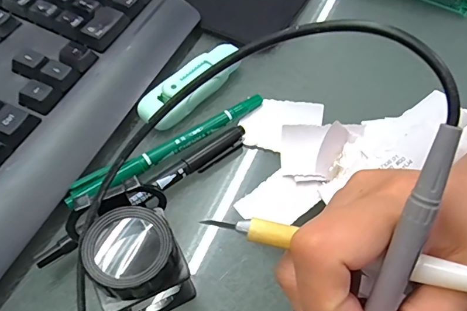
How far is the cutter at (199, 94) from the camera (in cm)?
28.1
